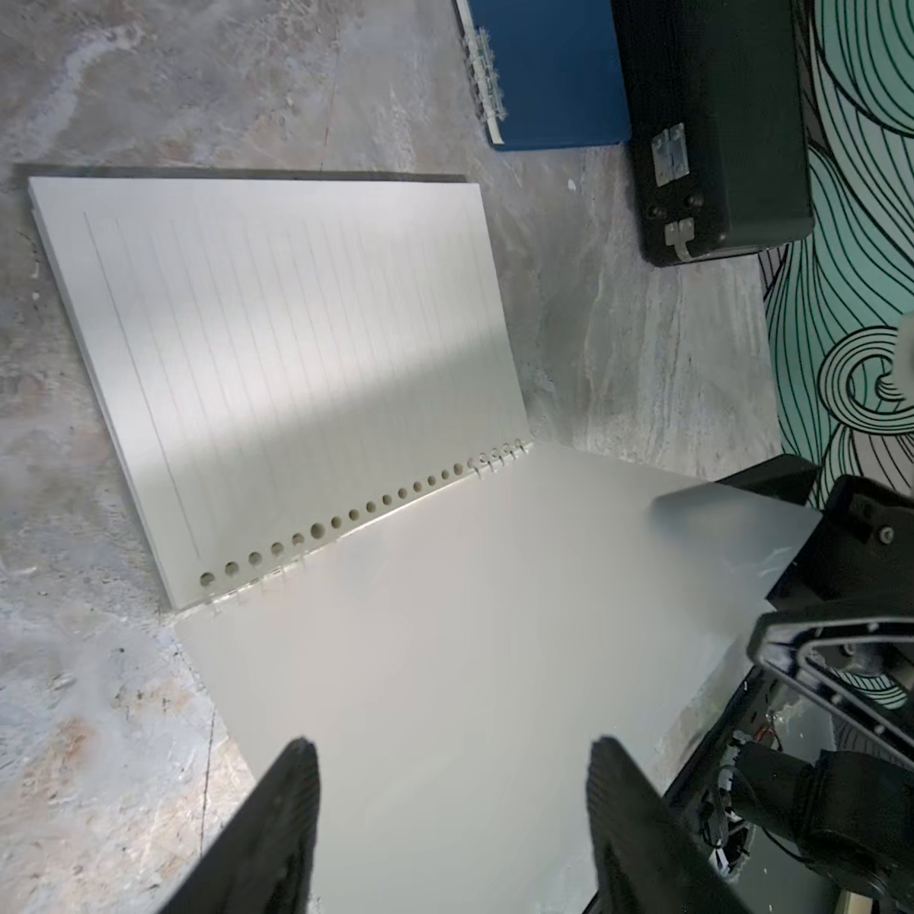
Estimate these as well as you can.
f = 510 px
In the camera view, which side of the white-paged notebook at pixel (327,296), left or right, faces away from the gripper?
Left.
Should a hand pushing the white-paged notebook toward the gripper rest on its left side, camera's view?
Yes.
